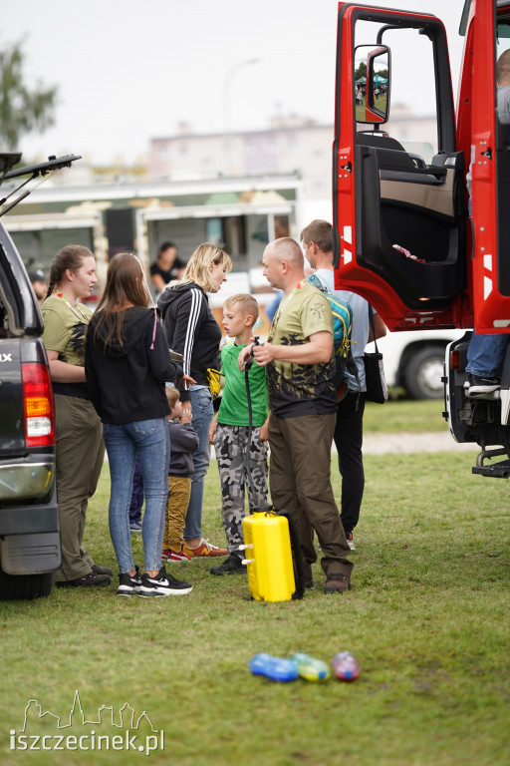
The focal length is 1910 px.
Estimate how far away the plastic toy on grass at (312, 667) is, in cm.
733.2
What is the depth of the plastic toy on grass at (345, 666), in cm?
730.6
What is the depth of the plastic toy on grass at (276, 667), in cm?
737.1
